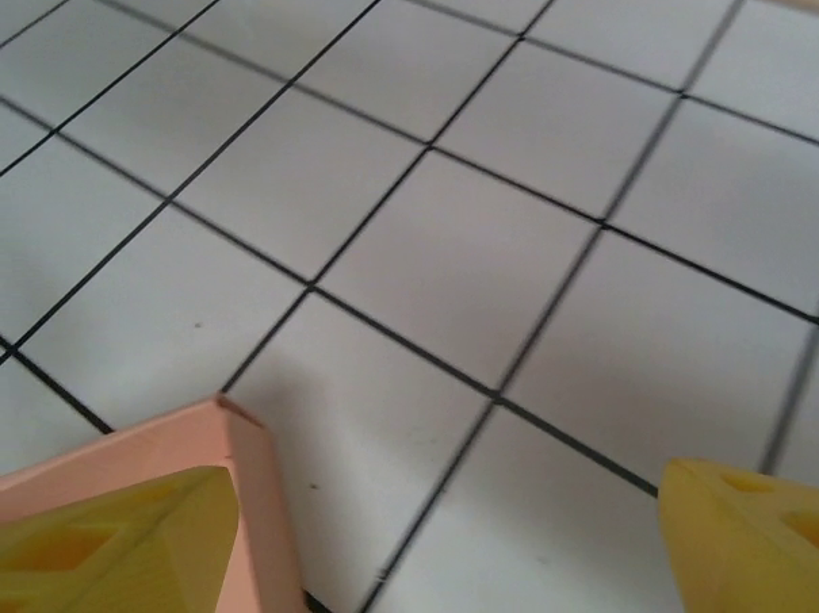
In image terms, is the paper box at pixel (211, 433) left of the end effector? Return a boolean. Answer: True
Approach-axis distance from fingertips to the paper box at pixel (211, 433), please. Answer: 3.0 inches
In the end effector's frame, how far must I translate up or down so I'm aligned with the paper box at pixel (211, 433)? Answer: Down by 2.2 inches
